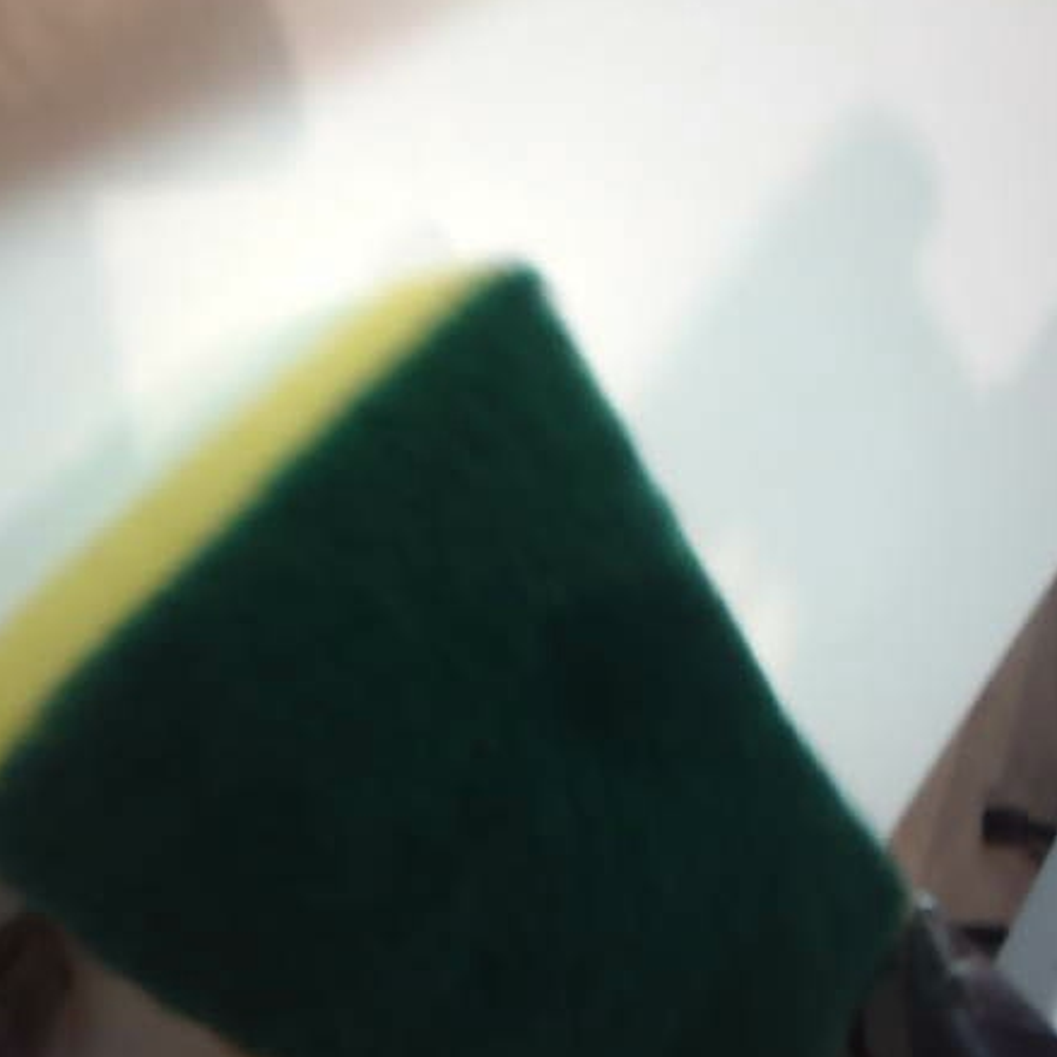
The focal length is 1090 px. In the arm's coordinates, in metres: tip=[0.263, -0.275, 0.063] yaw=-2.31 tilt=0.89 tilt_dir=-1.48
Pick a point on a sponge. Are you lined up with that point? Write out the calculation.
Sponge: pixel (391, 747)
Going straight down, the gripper lands at: (353, 894)
Offset right in the image ≈ 0.004 m
Offset up in the image ≈ 0.015 m
Image right, in the arm's axes = (cos(yaw), sin(yaw)) = (cos(-2.31), sin(-2.31)) = (-0.674, -0.739)
Image up, in the arm's axes = (-sin(yaw), cos(yaw)) = (0.739, -0.674)
Move = offset right * image right + offset up * image up = 0.004 * (-0.674, -0.739) + 0.015 * (0.739, -0.674) = (0.008, -0.013) m
Goal = tip + move = (0.263, -0.275) + (0.008, -0.013) = (0.271, -0.288) m
Length of the move = sqrt(0.008^2 + (-0.013)^2) = 0.015 m
Lined up (within 0.02 m)? 0.015 < 0.02, so yes
